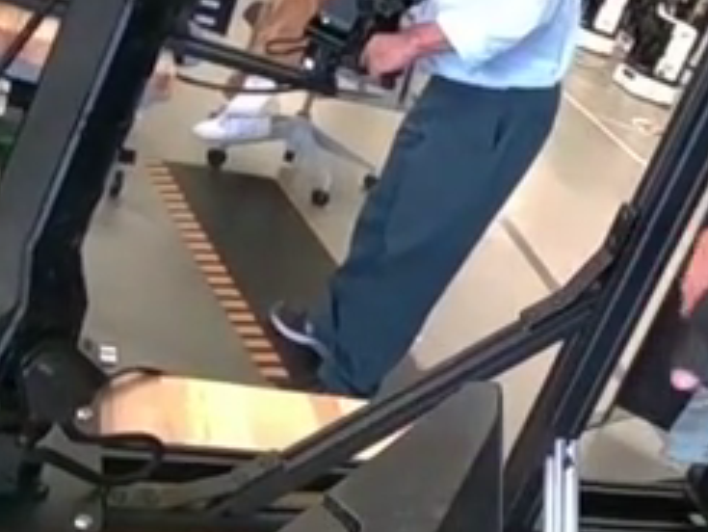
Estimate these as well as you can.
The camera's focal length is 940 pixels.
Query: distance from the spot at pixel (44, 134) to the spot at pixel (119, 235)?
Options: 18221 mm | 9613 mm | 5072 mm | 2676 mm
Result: 2676 mm
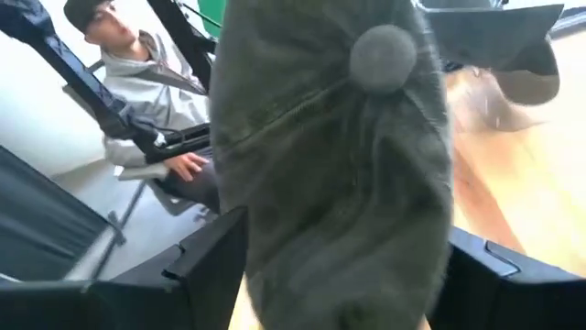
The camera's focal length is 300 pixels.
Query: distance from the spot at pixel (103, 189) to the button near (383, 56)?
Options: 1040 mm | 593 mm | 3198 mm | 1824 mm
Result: 3198 mm
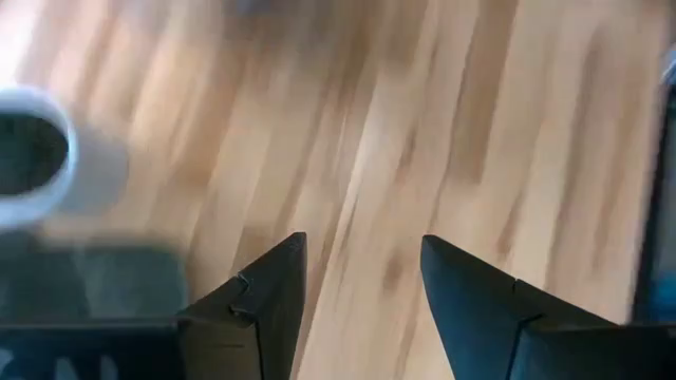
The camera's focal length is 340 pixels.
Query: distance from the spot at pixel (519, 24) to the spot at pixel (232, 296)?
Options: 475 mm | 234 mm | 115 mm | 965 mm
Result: 475 mm
